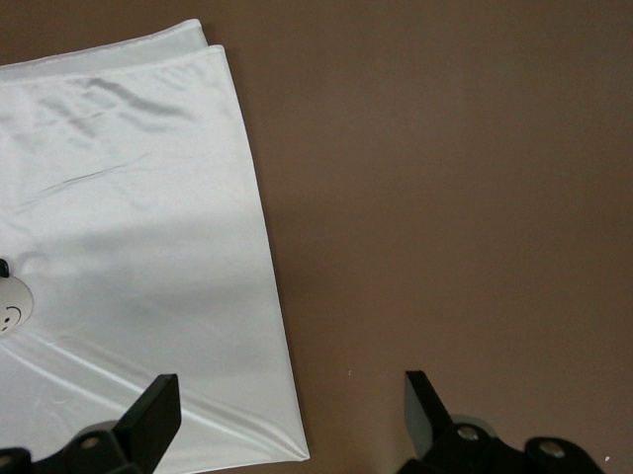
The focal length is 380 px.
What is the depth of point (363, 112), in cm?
55.3
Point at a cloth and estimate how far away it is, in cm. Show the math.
Location: (133, 227)
Edges: (24, 281), (267, 236)
Size in the image = sqrt((267 - 24)^2 + (281 - 236)^2) = 247 px
Real size: about 39.5 cm
Depth = focal length * real size / size in the image = 380 * 39.5 / 247 = 60.8 cm
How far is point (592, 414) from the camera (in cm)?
65.2
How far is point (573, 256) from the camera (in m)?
0.595
